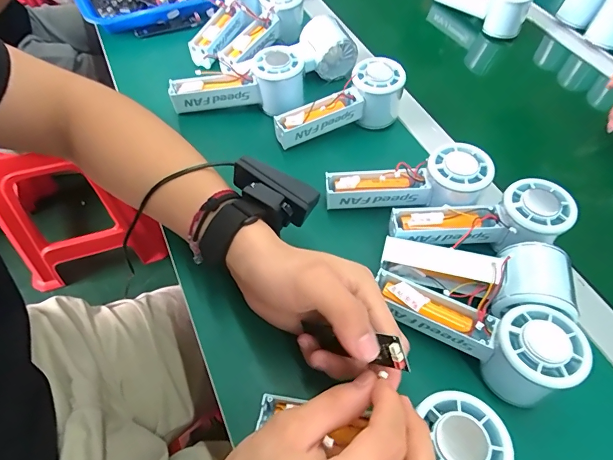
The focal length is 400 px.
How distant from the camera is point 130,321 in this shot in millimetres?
504

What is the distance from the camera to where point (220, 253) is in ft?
0.97

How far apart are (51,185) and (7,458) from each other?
120.3 cm

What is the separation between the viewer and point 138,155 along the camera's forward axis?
1.145 ft

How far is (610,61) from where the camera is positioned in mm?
593

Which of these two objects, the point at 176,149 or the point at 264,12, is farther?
the point at 264,12

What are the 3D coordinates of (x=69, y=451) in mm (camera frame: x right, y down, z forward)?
(-216, 202, 363)

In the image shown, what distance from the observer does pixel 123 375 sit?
45.6cm

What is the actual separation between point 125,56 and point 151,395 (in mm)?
443

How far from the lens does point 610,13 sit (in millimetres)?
598

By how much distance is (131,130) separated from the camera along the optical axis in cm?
35.3

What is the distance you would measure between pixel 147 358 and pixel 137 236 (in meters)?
0.70

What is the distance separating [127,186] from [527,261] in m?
0.36

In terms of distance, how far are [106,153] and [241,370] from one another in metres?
0.22

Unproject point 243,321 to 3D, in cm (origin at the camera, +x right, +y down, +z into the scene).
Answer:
(-5.1, 7.5, 32.6)

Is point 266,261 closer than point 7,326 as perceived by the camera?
Yes

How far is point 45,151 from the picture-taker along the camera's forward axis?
352 mm

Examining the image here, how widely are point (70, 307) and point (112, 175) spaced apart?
0.26 metres

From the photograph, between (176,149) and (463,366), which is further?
(176,149)

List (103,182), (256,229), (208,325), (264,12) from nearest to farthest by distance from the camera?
(256,229) < (208,325) < (103,182) < (264,12)

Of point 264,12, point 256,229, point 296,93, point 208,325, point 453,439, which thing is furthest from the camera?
point 264,12

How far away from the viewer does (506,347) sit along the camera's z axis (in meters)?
0.27

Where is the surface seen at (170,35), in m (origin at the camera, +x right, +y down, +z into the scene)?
(-0.193, -0.276, 0.564)
